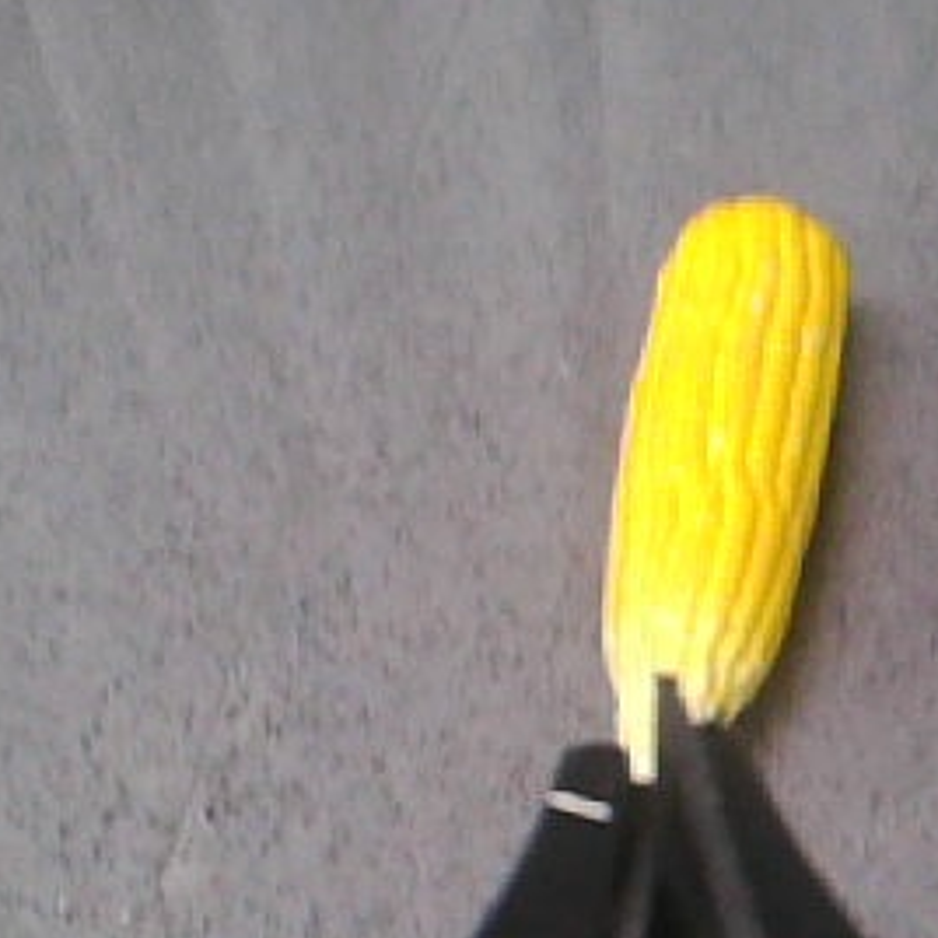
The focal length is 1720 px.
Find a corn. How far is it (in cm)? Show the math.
Location: (729, 411)
Endpoints: (619, 474), (812, 508)
Apparent span = sqrt((812 - 619)**2 + (508 - 474)**2) = 196 px
True span ~ 4.5 cm
Distance = focal length * true span / apparent span = 1720 * 4.5 / 196 = 39.5 cm
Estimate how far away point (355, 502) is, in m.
0.448
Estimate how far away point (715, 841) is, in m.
0.095
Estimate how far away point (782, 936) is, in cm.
8.6
